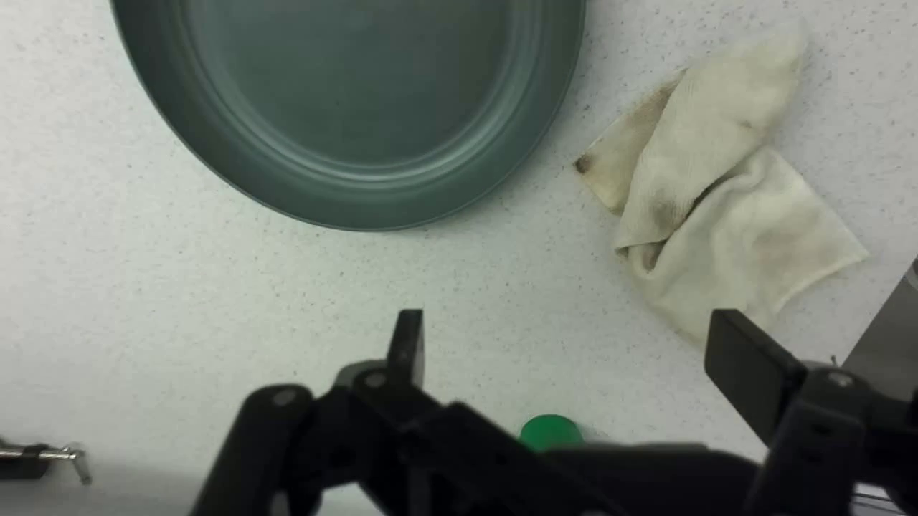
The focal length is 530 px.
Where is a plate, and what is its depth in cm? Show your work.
Position in the image: (359, 94)
Opposite edges: (161, 115), (555, 115)
Apparent size = 555 - 161 = 394 px
True size ≈ 22.9 cm
Depth = focal length * true size / apparent size = 530 * 22.9 / 394 = 30.8 cm
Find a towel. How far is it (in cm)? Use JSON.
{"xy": [707, 142], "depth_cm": 32.6}
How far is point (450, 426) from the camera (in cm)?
9.3
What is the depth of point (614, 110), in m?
0.33
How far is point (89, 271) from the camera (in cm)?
40.4
